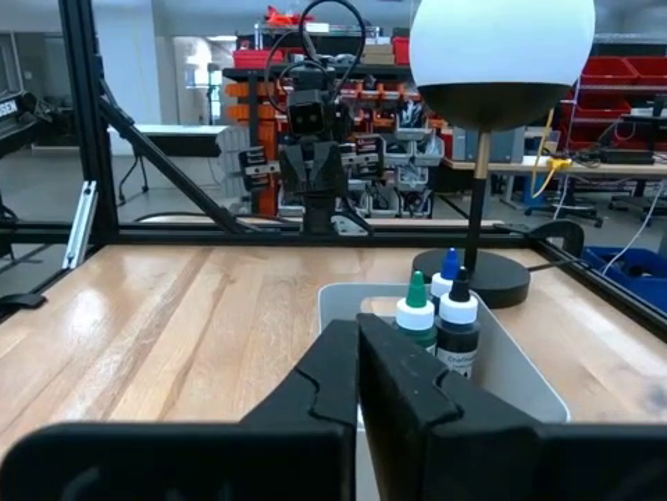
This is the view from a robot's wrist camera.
Quick one: depth of the lamp @ [500, 56], in millimeters?
469
How far is the point at [189, 45] from where the picture was taken, in millimeters?
4450
What's the camera's distance to the point at [355, 377], in millimeters?
73
What's the depth of the point at [238, 146] in this frame, in millimeters?
2658
